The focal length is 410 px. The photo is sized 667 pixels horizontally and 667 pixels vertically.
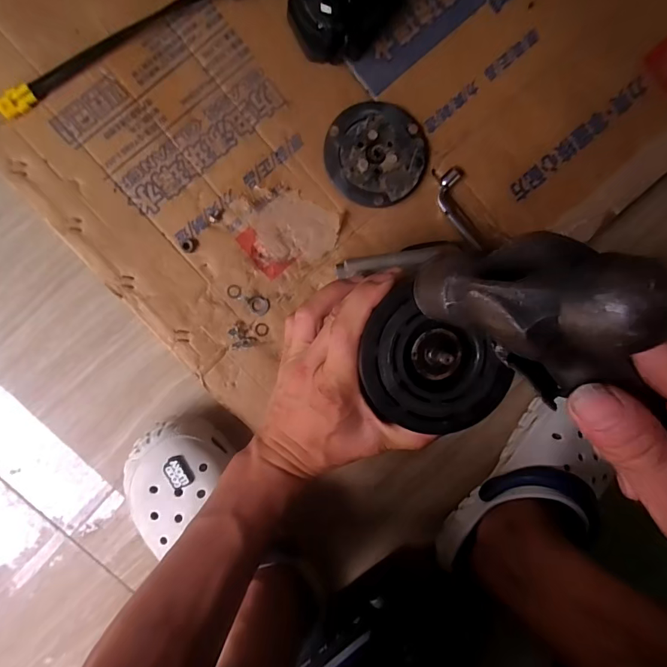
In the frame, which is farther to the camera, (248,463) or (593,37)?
(593,37)

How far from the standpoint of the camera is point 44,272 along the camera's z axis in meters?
0.406

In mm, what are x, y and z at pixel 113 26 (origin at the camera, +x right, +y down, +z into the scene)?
(-205, -287, 384)

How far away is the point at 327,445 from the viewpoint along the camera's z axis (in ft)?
0.937

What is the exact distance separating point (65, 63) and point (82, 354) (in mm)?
274

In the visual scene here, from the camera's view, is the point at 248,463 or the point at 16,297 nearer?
the point at 248,463

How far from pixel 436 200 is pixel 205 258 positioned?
24.3 cm

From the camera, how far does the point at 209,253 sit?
1.354 feet

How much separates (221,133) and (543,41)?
34.0cm

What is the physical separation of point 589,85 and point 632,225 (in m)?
0.156

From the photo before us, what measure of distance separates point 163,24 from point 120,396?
0.365 meters

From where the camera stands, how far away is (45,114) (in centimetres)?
38.3

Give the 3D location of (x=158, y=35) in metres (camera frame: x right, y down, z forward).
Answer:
(-0.165, -0.283, 0.390)

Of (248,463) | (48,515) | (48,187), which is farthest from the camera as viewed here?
(48,515)

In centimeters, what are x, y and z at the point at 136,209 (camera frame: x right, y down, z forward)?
(-19.2, -12.1, 40.0)

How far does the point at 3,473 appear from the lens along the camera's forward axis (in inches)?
16.28

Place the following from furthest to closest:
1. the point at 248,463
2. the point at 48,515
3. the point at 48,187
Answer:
the point at 48,515
the point at 48,187
the point at 248,463

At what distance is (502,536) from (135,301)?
424 mm

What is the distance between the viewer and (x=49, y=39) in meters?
0.378

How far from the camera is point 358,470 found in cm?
46.2

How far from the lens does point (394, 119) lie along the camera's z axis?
41.0 cm

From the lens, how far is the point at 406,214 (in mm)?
430
